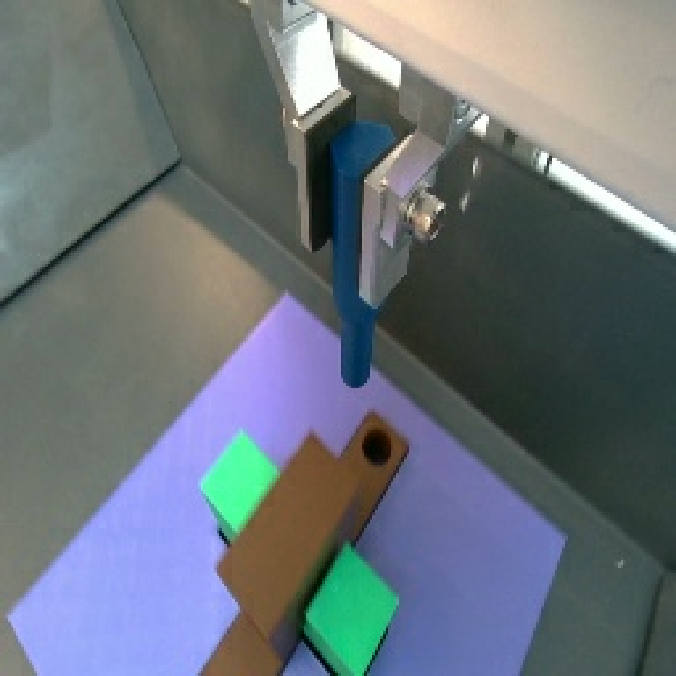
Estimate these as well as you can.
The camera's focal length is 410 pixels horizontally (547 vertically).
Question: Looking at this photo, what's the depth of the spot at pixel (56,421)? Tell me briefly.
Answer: Estimated at 33.5 centimeters.

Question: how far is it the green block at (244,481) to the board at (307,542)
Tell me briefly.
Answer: About 5.0 centimeters.

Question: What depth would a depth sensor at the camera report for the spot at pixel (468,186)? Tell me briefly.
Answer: Somewhere near 28.7 centimeters.

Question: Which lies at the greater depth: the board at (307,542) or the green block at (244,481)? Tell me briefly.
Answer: My answer is the green block.

